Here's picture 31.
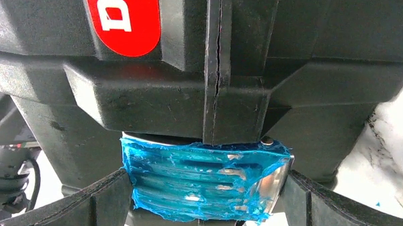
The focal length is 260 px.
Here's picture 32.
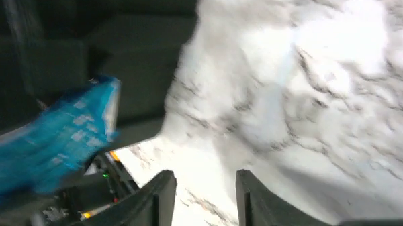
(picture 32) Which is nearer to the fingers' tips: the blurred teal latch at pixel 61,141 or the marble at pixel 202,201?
The blurred teal latch.
